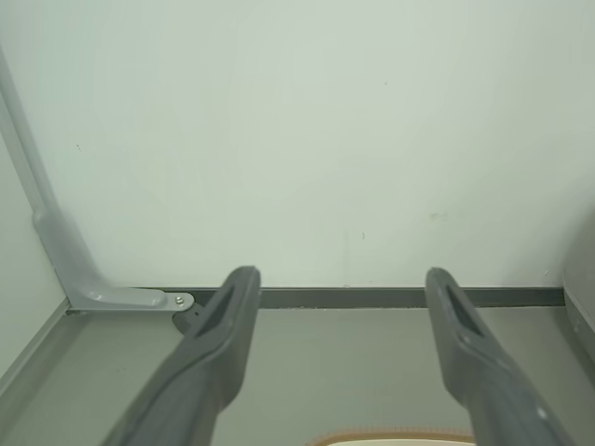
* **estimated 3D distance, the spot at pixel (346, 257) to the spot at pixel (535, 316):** 16.3 in.
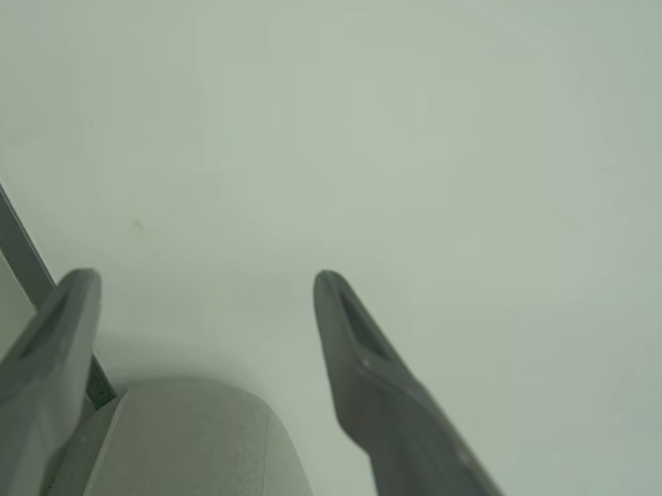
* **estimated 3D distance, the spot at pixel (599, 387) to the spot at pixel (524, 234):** 11.1 in.
